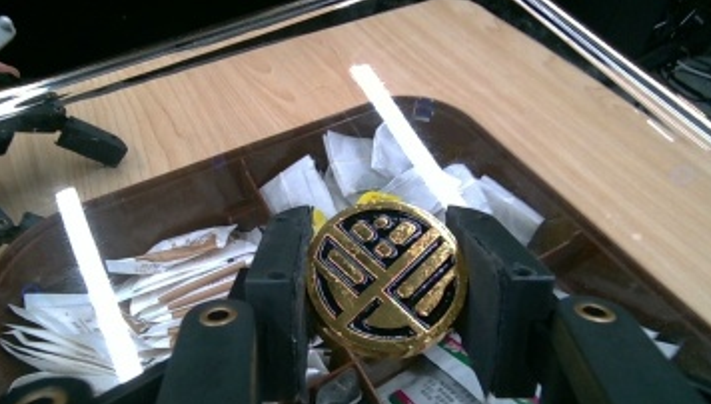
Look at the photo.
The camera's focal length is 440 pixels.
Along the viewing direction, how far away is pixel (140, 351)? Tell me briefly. 176 millimeters from the camera.
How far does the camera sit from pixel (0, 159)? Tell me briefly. 311 millimeters, roughly.
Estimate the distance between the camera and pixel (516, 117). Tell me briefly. Roughly 356 millimeters.
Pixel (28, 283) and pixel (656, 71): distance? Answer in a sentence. They're about 1830 millimeters apart.
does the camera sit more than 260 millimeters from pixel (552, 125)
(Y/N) Y
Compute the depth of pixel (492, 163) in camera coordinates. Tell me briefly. Maybe 240 millimeters.
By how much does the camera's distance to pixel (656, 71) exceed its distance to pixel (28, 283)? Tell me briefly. Just about 1314 millimeters.
